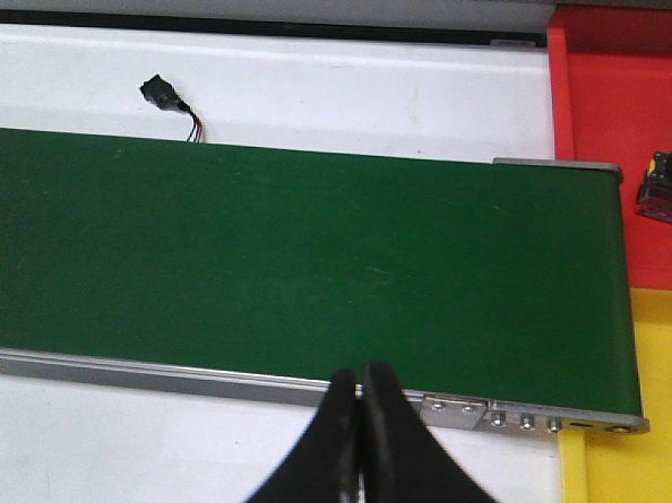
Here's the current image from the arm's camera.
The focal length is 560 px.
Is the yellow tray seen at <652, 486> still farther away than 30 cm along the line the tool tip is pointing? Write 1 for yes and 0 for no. 0
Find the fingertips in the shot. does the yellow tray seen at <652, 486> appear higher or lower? In the shot, the yellow tray seen at <652, 486> appears lower than the fingertips.
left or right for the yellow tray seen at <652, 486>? It's right for the yellow tray seen at <652, 486>.
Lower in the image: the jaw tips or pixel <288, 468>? Pixel <288, 468> is lower in the image.
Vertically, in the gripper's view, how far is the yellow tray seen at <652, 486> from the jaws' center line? Moving 16.7 cm down aligns it.
